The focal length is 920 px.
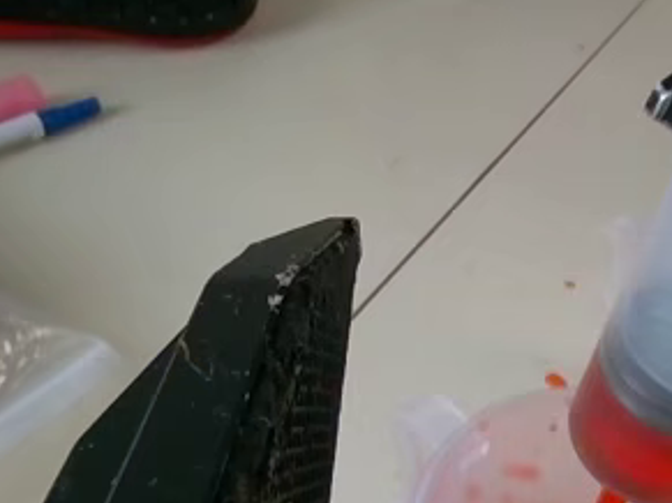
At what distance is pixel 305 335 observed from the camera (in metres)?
0.084

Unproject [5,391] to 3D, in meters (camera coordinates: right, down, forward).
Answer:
(-0.113, 0.048, 0.343)

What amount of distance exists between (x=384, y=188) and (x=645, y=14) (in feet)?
0.893

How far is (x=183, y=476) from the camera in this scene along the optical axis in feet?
0.214

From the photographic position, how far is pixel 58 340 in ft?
1.188

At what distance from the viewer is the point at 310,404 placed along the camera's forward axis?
84mm

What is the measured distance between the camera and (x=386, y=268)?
41.6 cm

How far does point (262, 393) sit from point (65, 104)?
17.18 inches

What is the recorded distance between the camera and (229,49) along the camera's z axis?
0.544m

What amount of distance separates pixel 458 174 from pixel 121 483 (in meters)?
0.410

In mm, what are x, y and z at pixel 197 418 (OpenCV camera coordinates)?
(-10, 12, 69)

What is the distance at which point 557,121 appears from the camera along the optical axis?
19.80 inches

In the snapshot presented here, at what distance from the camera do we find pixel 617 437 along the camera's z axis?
18.6cm

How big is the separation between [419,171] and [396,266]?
2.76 inches

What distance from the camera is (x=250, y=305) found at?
7.8 centimetres

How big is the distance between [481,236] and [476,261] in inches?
0.72

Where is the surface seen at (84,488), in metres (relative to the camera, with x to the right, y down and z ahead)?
(-0.017, 0.016, 0.067)

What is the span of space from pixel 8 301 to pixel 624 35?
0.404m
